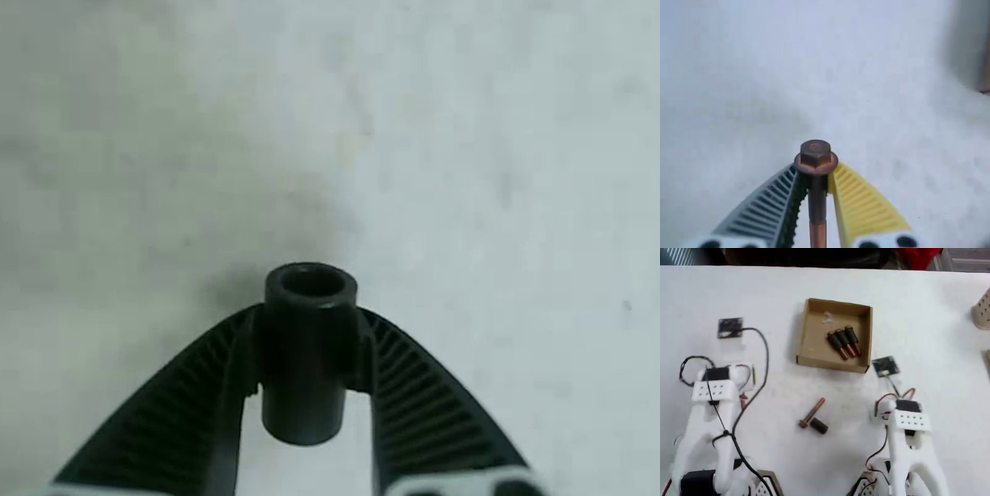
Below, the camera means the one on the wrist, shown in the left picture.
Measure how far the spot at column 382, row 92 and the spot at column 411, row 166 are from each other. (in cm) Roughly 1.9 centimetres.
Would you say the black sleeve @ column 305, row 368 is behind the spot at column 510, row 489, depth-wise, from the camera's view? Yep.
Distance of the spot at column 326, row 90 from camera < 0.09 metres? Nope.
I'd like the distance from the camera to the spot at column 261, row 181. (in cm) Roughly 13.5 centimetres.
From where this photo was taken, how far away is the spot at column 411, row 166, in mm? Roughly 136 millimetres.
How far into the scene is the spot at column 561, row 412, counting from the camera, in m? Roughly 0.151 metres.
